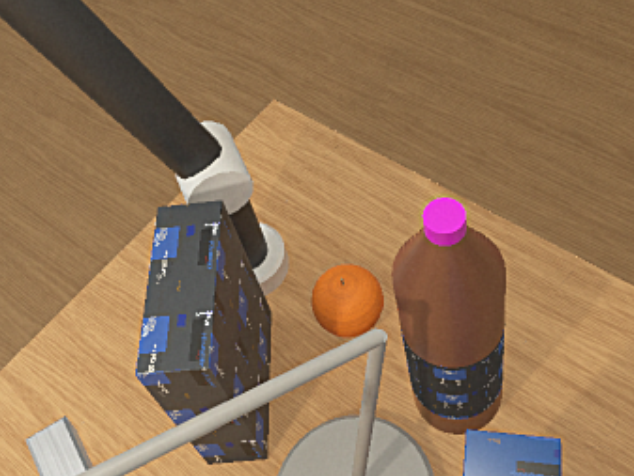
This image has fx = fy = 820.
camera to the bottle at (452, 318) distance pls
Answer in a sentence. The bottle at (452, 318) sits about 61.0cm away.
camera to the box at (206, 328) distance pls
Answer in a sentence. The box at (206, 328) sits about 66.6cm away.
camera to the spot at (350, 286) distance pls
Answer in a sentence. The spot at (350, 286) sits about 83.2cm away.
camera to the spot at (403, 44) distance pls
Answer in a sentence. The spot at (403, 44) sits about 213.8cm away.
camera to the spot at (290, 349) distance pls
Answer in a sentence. The spot at (290, 349) sits about 88.4cm away.
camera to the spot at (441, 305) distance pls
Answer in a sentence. The spot at (441, 305) sits about 60.6cm away.
